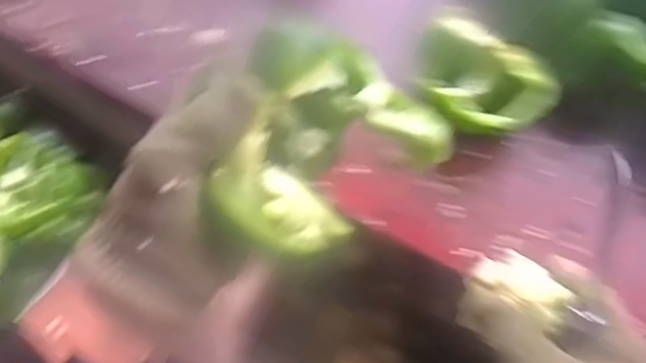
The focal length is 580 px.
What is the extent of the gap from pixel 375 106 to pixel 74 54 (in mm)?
350

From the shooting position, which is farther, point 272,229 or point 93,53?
point 93,53

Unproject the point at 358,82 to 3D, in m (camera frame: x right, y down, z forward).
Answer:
(0.017, -0.049, 0.285)

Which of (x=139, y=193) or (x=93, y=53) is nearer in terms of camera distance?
(x=139, y=193)

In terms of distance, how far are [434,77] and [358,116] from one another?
183 mm

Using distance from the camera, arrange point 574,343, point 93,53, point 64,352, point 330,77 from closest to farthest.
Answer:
point 64,352
point 330,77
point 574,343
point 93,53

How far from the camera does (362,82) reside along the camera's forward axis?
28.6 centimetres

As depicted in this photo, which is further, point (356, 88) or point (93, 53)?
point (93, 53)

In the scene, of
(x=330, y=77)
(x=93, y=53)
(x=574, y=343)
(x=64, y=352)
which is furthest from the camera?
(x=93, y=53)

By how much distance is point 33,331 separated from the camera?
249 millimetres

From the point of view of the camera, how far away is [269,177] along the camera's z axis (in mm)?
283

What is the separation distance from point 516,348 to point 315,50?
0.203 metres

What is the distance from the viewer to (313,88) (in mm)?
279

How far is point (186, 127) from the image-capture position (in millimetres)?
252

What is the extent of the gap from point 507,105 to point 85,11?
38.7 cm

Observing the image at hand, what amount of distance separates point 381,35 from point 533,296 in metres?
0.430

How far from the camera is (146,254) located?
10.14 inches

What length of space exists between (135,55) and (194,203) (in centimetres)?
31.4

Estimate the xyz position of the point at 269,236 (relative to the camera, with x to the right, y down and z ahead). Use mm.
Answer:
(-25, 25, 265)

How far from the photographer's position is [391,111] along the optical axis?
29.2 cm

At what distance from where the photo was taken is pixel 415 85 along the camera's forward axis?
1.507 feet

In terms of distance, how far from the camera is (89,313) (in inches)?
9.92

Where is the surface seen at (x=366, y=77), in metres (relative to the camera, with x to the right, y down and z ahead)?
(0.021, -0.051, 0.285)
